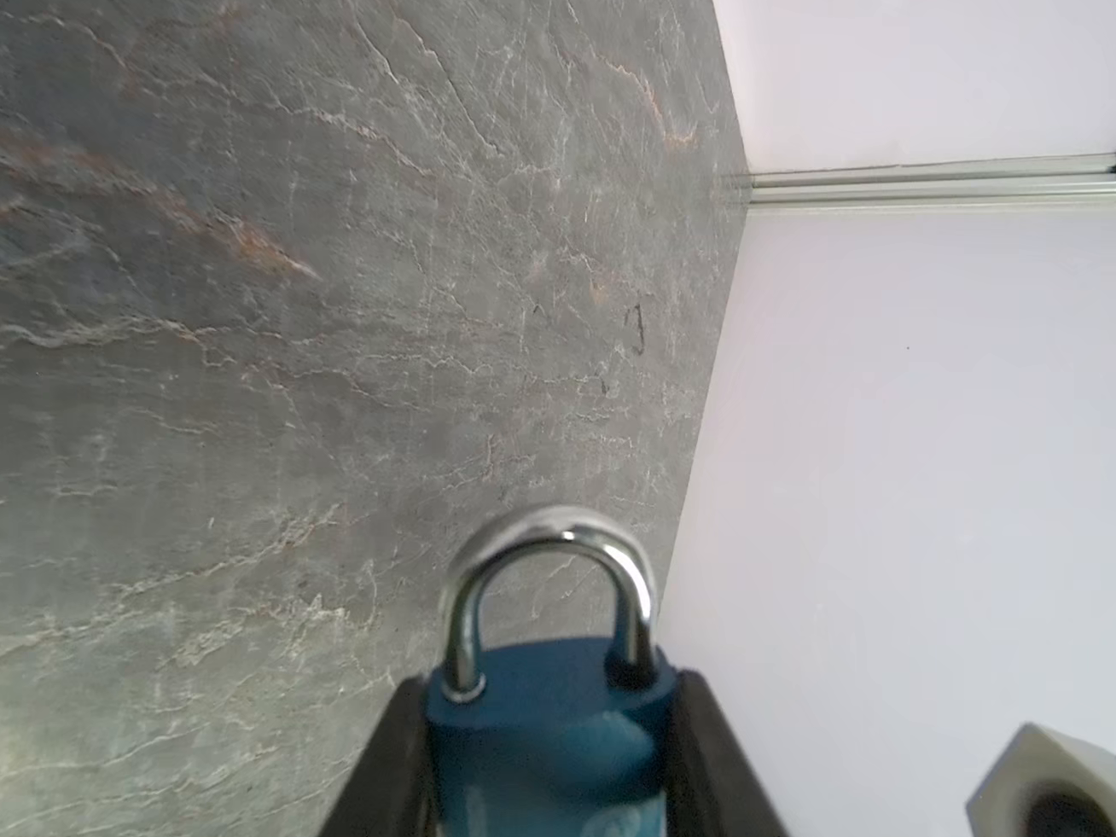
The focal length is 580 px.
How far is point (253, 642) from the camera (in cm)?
19.6
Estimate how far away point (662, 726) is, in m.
0.085
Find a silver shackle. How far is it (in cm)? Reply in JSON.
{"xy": [541, 529], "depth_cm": 8.7}
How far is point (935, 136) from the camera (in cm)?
61.9
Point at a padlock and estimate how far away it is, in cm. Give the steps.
Location: (547, 717)
Edge pixels: (428, 691), (671, 699)
Size in the image = sqrt((671 - 428)^2 + (699 - 691)^2) = 243 px
True size: about 3.6 cm
Depth = focal length * true size / size in the image = 580 * 3.6 / 243 = 8.6 cm
